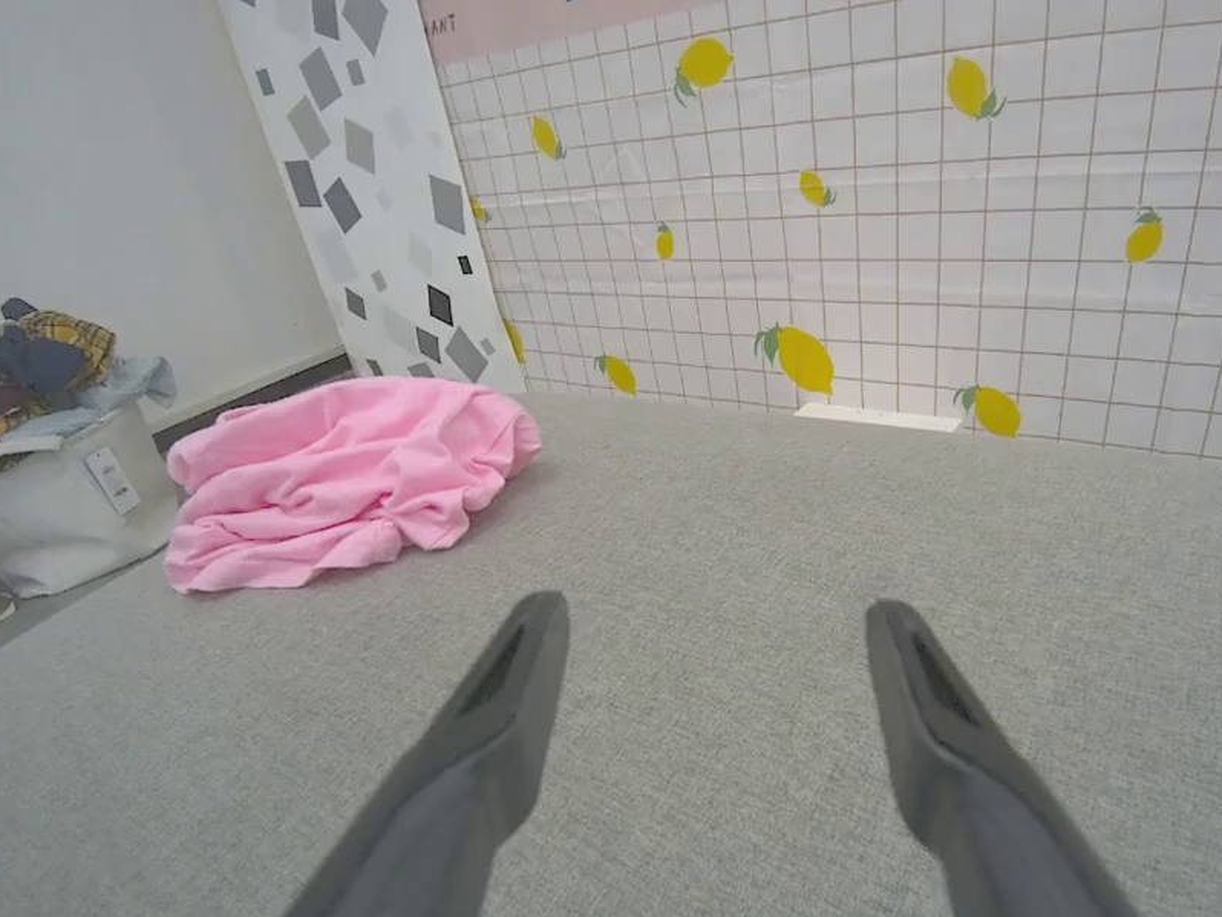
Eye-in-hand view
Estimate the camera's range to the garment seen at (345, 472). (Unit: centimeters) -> 38.1 cm.
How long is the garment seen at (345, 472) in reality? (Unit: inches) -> 7.7 in.
